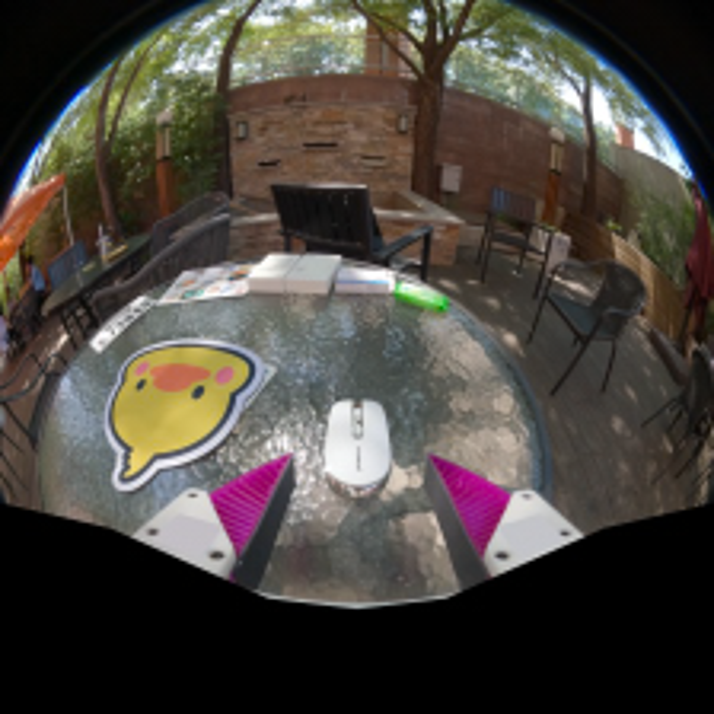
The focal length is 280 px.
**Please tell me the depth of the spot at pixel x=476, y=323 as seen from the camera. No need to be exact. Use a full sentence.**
The distance between the lens and the spot at pixel x=476, y=323 is 17 in.

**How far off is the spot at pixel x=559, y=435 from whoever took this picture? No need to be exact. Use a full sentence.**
The estimated depth of the spot at pixel x=559, y=435 from the camera is 42 in.

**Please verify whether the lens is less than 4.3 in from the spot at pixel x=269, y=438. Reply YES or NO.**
NO

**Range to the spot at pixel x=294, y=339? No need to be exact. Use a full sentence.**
The depth of the spot at pixel x=294, y=339 is 15 in.

